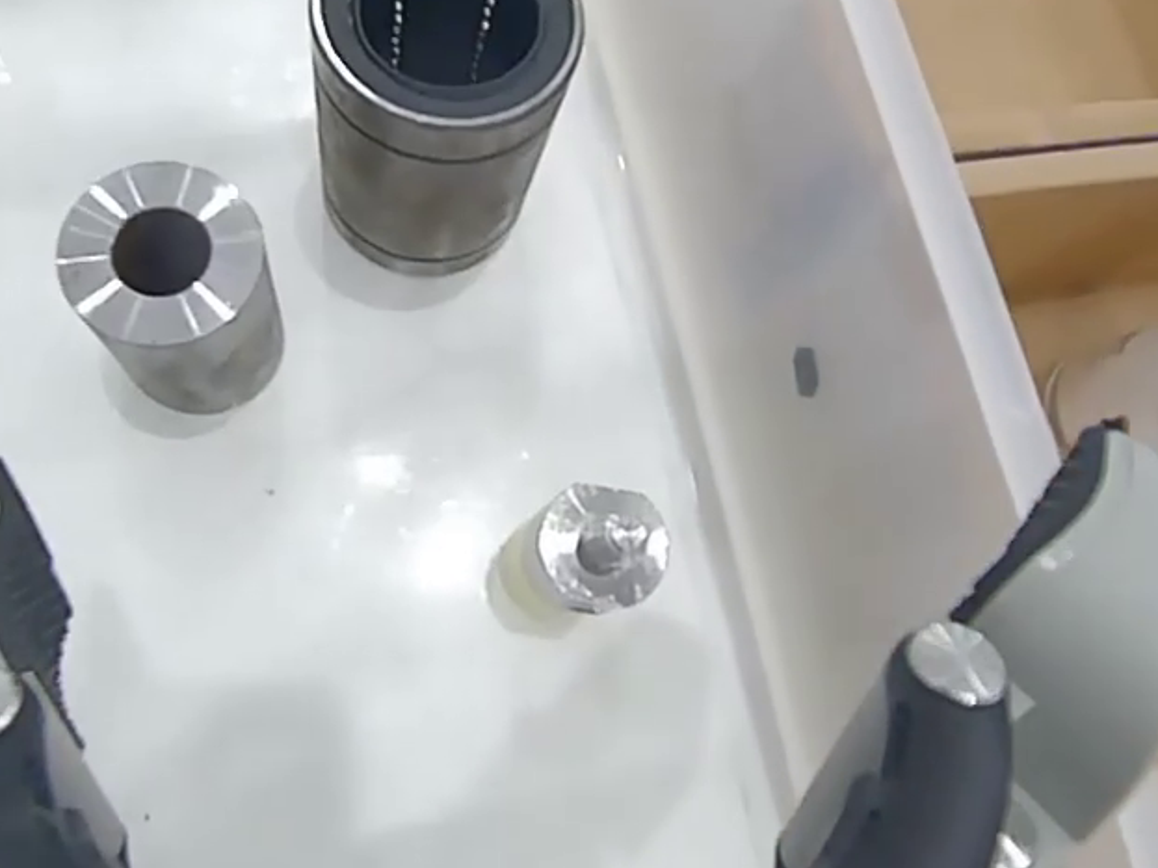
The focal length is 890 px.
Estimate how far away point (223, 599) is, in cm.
19.9
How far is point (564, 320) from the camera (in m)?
0.227
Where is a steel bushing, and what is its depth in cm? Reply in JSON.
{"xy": [162, 279], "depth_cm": 17.8}
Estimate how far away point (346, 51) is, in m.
0.162
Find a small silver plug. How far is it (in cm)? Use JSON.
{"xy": [584, 552], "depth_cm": 16.4}
